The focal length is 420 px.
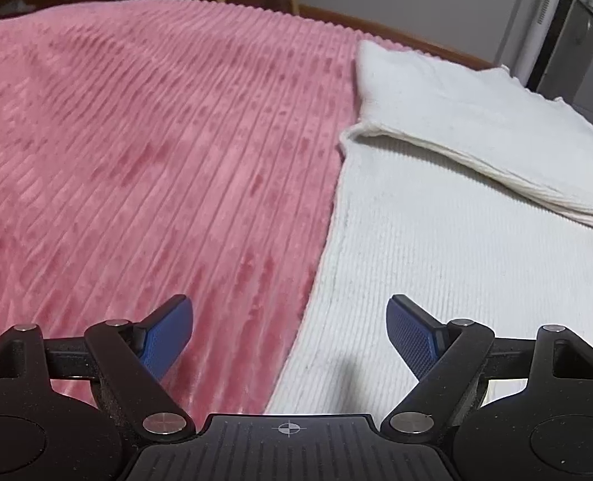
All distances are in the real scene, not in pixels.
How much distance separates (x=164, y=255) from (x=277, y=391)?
101 millimetres

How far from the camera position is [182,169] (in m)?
0.279

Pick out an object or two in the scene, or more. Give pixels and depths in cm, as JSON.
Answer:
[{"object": "pink bedspread", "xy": [90, 166], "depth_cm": 26.9}]

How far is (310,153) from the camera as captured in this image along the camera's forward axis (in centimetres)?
30.5

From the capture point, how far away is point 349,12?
162.1cm

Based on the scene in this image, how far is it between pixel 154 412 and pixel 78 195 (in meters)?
0.225

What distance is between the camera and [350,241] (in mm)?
250

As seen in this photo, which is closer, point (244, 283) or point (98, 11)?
point (244, 283)

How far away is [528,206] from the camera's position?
297mm

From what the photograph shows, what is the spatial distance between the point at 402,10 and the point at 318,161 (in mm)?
1594

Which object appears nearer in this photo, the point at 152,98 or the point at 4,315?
the point at 4,315

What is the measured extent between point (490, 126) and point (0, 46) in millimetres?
555

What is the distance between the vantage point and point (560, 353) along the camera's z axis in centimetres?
8.5

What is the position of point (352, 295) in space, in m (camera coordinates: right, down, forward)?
(0.030, 0.030, 0.228)

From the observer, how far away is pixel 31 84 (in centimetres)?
32.6

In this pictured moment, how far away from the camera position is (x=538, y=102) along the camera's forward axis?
414 mm

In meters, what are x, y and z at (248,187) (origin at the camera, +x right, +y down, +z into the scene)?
(-0.032, -0.035, 0.276)

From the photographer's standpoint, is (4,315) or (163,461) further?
(4,315)
